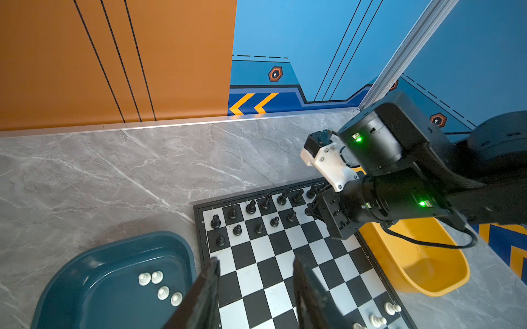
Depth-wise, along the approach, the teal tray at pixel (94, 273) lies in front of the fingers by 10.8cm.
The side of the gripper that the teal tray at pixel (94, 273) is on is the left.
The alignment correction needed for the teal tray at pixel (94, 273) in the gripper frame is 22.9cm left and 16.2cm down.
